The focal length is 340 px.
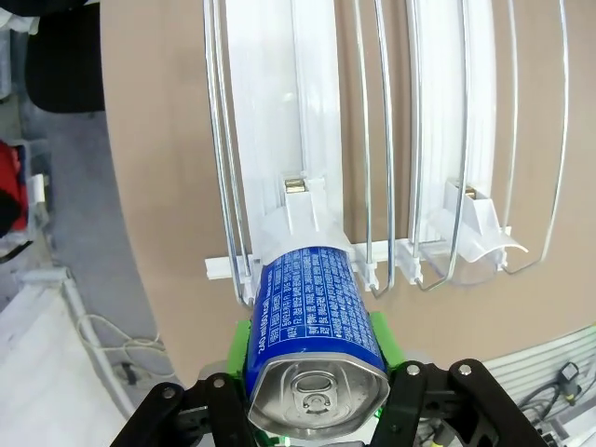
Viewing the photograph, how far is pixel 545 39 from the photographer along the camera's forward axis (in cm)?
18.5

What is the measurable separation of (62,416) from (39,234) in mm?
810

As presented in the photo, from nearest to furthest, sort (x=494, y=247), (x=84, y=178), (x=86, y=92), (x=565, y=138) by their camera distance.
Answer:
1. (x=494, y=247)
2. (x=565, y=138)
3. (x=86, y=92)
4. (x=84, y=178)

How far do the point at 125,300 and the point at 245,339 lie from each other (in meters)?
1.405

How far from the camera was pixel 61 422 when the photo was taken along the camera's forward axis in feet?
3.412

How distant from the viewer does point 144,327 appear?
136.9 centimetres

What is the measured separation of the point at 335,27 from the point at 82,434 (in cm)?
179.1

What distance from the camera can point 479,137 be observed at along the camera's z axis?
21.1 cm

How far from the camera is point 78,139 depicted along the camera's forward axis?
1014mm

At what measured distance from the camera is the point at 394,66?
0.191 metres

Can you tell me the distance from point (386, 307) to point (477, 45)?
217 millimetres

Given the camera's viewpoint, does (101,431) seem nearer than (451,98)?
No

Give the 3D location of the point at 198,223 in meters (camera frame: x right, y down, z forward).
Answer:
(-0.074, -0.012, 0.227)

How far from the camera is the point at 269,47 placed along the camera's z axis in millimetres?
179

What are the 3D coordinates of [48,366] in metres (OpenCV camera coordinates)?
(-1.068, 0.525, 1.050)

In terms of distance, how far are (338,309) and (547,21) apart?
0.914 ft

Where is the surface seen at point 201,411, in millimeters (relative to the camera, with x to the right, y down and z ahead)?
(-34, 57, 100)

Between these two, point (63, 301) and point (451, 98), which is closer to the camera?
point (451, 98)

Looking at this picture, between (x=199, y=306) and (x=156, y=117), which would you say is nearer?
(x=156, y=117)

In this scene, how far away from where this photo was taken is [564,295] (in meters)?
0.300

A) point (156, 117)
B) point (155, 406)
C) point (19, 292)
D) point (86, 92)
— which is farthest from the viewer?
point (19, 292)

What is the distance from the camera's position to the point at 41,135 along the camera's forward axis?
983 mm

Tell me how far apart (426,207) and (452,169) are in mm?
33
